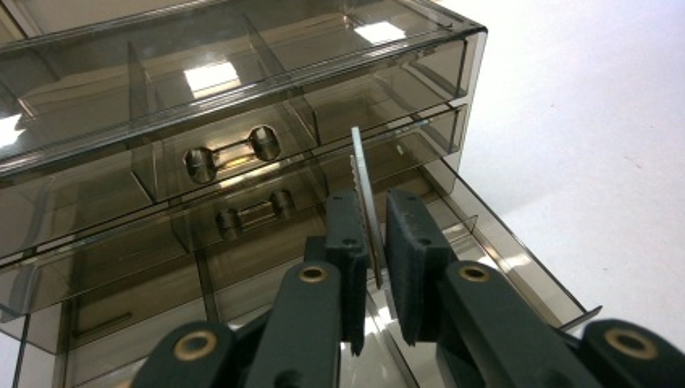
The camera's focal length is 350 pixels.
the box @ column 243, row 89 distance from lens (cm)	13.2
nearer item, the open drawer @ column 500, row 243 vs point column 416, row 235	point column 416, row 235
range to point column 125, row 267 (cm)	15.6
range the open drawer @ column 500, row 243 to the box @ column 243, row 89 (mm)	163
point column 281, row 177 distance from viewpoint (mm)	157
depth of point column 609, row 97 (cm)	30.0
